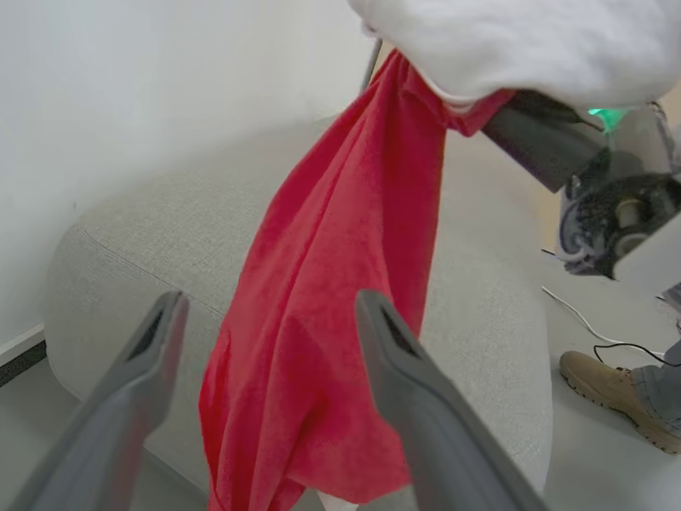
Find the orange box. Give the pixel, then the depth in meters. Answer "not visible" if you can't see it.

not visible

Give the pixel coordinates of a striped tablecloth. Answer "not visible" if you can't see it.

not visible

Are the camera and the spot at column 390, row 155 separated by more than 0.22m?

No

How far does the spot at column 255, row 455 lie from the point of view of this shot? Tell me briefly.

It's roughly 0.164m from the lens.

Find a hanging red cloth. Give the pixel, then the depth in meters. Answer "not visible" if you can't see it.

column 328, row 285, 0.161m

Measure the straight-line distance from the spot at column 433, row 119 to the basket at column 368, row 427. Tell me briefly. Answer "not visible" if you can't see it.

not visible

